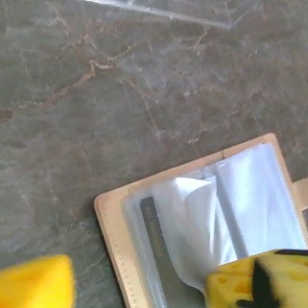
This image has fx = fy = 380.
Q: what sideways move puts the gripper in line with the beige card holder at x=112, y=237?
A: Left 0.023 metres.
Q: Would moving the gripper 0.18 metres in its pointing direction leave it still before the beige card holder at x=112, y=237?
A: Nope.
